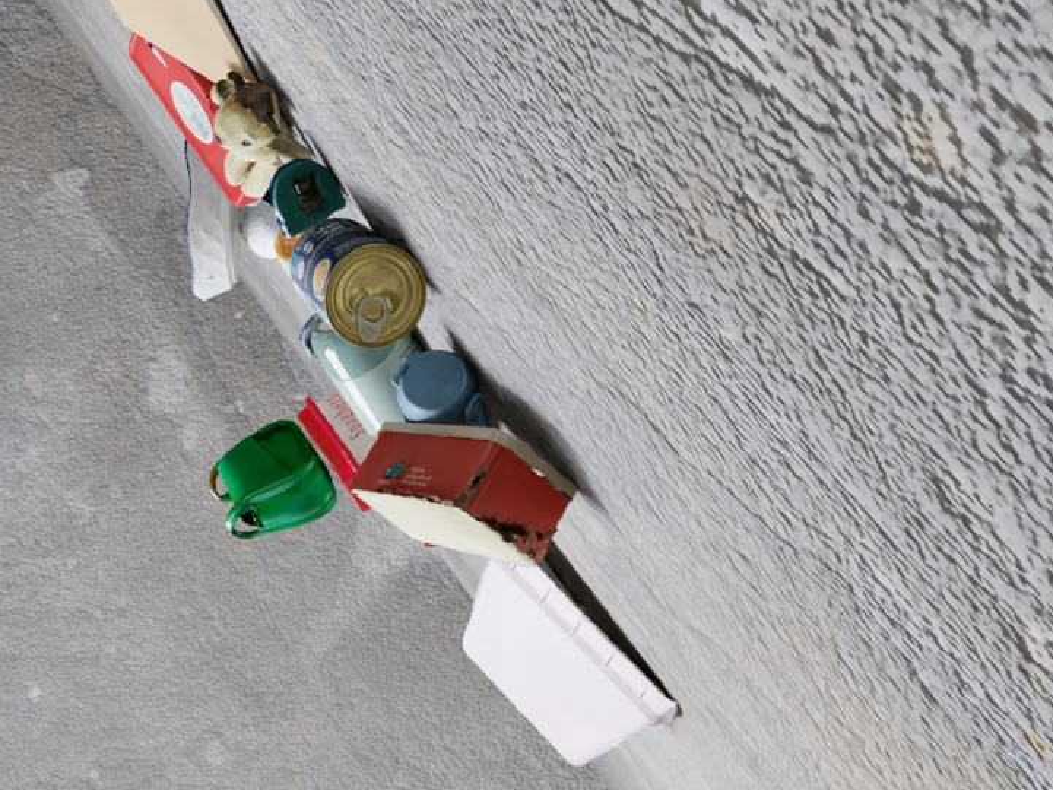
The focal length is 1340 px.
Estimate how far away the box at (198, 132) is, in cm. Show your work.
Edges: (135, 34), (250, 205)
True size ≈ 18.6 cm
Size in the image = √((250 - 135)² + (205 - 34)²) = 206 px
Distance from the camera = focal length · true size / size in the image = 1340 · 18.6 / 206 = 121.0 cm
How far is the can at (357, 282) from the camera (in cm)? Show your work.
Edges: (316, 223), (407, 336)
True size ≈ 10.6 cm
Size in the image = √((407 - 316)² + (336 - 223)²) = 145 px
Distance from the camera = focal length · true size / size in the image = 1340 · 10.6 / 145 = 98.0 cm
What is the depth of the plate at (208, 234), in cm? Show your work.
Edges: (198, 158), (200, 300)
True size ≈ 14.8 cm
Size in the image = √((200 - 198)² + (300 - 158)²) = 142 px
Distance from the camera = focal length · true size / size in the image = 1340 · 14.8 / 142 = 139.7 cm
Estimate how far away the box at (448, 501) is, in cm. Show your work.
Edges: (373, 440), (556, 532)
True size ≈ 14.8 cm
Size in the image = √((556 - 373)² + (532 - 440)²) = 205 px
Distance from the camera = focal length · true size / size in the image = 1340 · 14.8 / 205 = 96.7 cm
